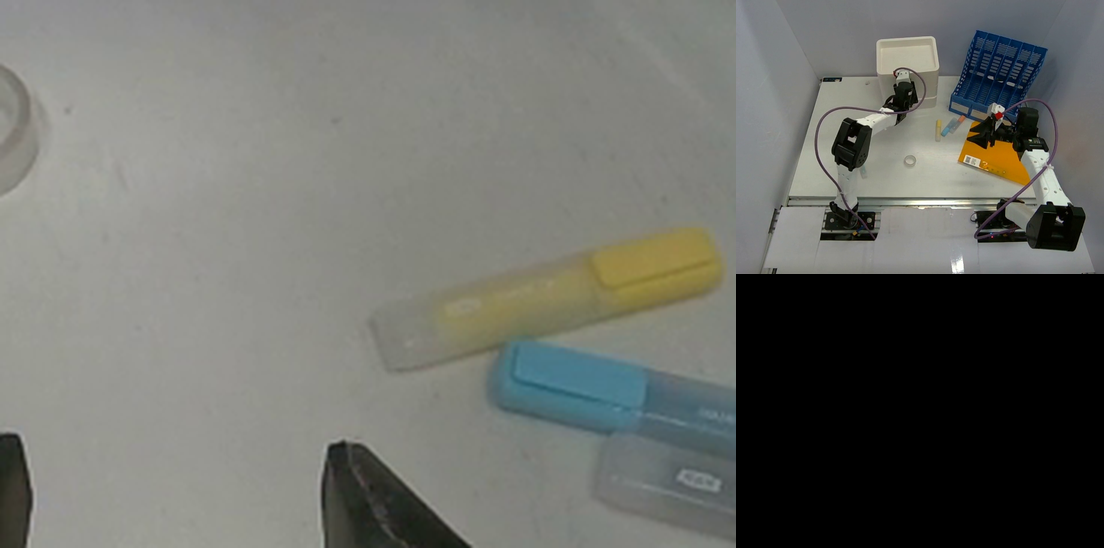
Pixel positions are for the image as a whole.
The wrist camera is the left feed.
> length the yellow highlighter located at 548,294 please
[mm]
118 millimetres
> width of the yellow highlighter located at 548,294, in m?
0.024 metres
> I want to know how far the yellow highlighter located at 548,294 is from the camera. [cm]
38.8 centimetres
